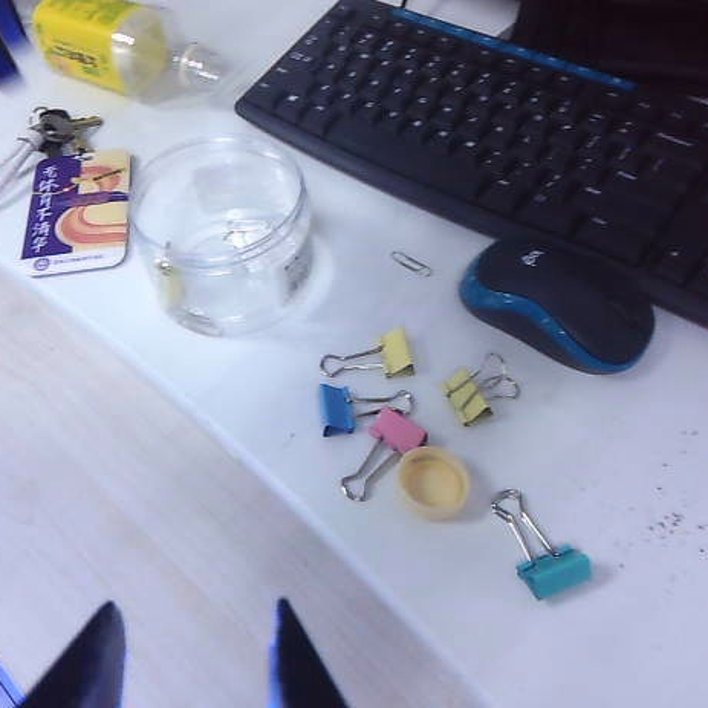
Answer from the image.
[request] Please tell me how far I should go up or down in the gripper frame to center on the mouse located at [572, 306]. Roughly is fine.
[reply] 0.09 m down
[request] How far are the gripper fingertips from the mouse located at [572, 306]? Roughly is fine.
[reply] 0.30 m
